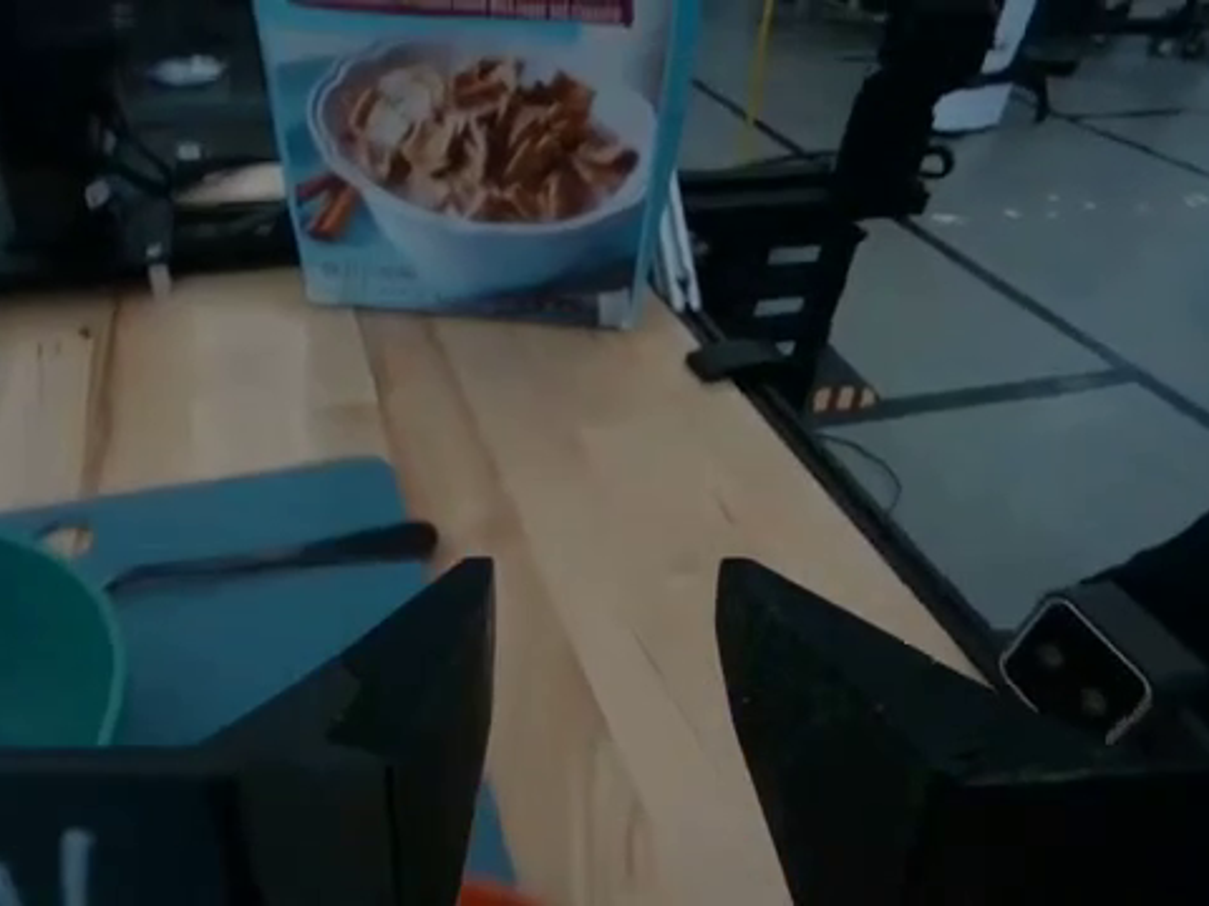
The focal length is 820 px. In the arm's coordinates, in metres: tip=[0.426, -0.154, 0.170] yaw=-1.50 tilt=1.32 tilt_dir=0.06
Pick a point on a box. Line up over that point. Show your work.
Box: at (477, 152)
Where the gripper would land: below the image
Error right in the image ~ -0.049 m
Error up in the image ~ 0.377 m
Image right, in the arm's axes = (cos(yaw), sin(yaw)) = (cos(-1.50), sin(-1.50)) = (0.071, -0.997)
Image up, in the arm's axes = (-sin(yaw), cos(yaw)) = (0.997, 0.071)
Move = error right * image right + error up * image up = -0.049 * (0.071, -0.997) + 0.377 * (0.997, 0.071) = (0.372, 0.076) m
New position = tip + move = (0.426, -0.154) + (0.372, 0.076) = (0.798, -0.078) m
Length of the move = sqrt(0.372**2 + 0.076**2) = 0.380 m
Lined up already (within 0.02 m)? 0.380 >= 0.02, so no
